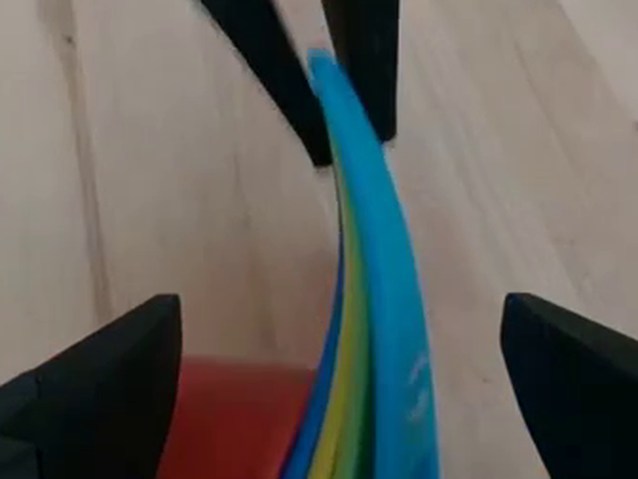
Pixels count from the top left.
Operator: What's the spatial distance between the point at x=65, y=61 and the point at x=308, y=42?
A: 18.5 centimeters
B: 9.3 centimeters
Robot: B
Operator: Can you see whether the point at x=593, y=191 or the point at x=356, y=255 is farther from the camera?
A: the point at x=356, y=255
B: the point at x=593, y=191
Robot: B
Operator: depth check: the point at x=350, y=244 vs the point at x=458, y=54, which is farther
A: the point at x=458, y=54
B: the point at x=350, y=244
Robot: A
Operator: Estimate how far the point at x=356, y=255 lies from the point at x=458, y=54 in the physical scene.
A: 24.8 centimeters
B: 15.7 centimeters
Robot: B
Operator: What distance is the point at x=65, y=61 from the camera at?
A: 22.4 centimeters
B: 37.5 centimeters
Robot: A
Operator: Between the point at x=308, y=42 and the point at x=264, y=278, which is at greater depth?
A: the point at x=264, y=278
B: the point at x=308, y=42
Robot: B
